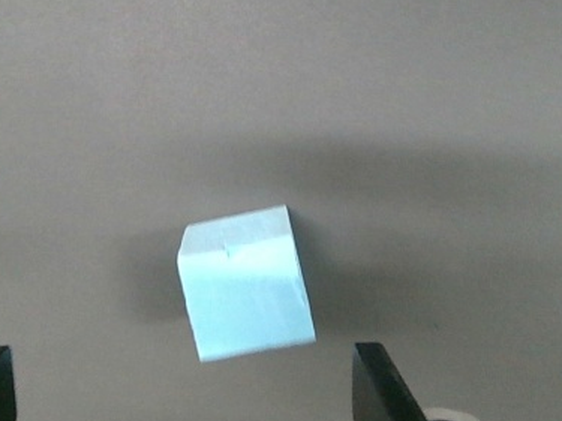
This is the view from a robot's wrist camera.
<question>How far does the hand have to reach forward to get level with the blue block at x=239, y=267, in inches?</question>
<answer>Roughly 4.9 in.</answer>
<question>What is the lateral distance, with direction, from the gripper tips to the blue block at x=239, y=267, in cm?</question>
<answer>1.9 cm right.</answer>
